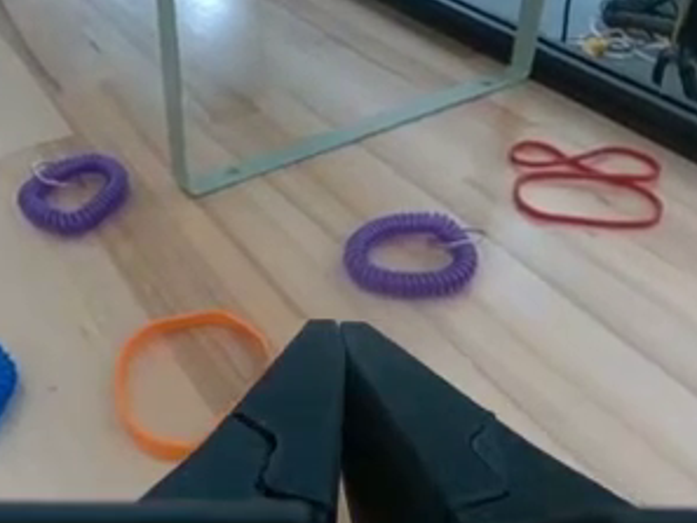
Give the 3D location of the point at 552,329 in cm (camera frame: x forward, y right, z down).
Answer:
(29.6, 7.6, 2.5)

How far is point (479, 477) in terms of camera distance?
0.065m

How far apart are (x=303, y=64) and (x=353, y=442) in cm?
40.0

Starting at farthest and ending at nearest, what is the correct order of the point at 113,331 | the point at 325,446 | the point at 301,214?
the point at 301,214
the point at 113,331
the point at 325,446

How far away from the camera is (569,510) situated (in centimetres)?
6.0

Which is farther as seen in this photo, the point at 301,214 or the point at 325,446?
the point at 301,214

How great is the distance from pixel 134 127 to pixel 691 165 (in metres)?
0.284

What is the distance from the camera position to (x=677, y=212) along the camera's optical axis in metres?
0.359

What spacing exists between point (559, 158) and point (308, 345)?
0.318 metres

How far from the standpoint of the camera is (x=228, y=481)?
6.2cm

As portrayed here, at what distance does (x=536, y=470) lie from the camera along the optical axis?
0.067m

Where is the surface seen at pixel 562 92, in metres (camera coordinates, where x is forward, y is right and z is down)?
(0.442, 0.121, -0.097)

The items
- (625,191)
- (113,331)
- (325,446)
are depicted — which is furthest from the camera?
(625,191)

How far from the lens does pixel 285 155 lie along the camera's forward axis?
1.235ft

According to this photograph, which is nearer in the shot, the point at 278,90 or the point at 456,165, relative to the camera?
the point at 456,165

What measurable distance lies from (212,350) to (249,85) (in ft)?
0.689

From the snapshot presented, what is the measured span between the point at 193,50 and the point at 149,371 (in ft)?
0.883

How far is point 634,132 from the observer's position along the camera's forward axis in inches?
16.22

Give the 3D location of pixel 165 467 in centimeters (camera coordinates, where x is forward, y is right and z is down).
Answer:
(23.8, -5.8, 6.5)

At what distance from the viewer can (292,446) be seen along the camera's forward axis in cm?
6.9

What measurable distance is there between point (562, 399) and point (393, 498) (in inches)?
8.14

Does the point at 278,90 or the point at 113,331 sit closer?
the point at 113,331

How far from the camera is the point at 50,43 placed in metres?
0.471
